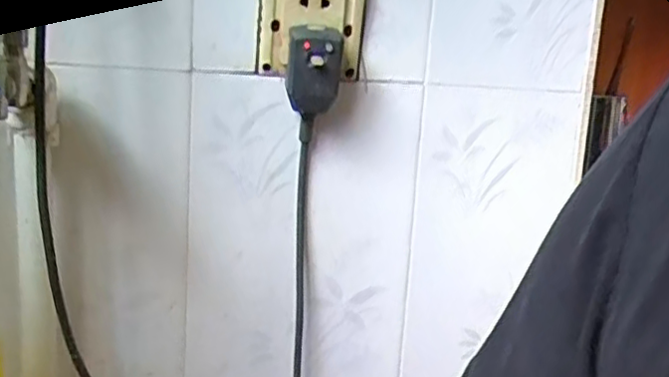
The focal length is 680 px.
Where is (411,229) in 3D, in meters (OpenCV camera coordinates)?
(0.070, 0.038, 0.615)

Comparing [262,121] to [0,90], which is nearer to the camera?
[0,90]

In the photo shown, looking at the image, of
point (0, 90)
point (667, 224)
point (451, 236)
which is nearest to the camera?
point (667, 224)

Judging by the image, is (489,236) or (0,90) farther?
(489,236)

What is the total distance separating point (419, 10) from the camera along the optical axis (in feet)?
1.874

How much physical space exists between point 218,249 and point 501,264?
263mm

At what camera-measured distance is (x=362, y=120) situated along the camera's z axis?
573 mm

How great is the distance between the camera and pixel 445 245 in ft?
2.031

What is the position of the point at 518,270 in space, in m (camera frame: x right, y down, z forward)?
(0.173, 0.078, 0.639)

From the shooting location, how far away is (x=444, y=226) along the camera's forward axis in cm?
61.4

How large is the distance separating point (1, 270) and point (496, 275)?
43.1cm

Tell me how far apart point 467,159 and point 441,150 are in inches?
1.04

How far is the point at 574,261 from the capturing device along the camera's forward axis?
10.28 inches

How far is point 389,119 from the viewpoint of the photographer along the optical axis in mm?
583

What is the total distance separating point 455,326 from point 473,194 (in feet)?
0.421

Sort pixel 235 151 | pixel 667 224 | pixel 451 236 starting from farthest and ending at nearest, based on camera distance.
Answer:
pixel 451 236
pixel 235 151
pixel 667 224

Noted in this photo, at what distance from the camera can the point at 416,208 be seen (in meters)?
0.607

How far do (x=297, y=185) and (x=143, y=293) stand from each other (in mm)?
158

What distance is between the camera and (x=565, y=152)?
2.055 ft

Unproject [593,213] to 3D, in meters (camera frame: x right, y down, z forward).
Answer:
(0.099, 0.010, 0.259)

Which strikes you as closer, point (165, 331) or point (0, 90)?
point (0, 90)

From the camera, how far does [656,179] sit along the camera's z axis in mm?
237

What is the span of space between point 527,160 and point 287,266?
0.239 m
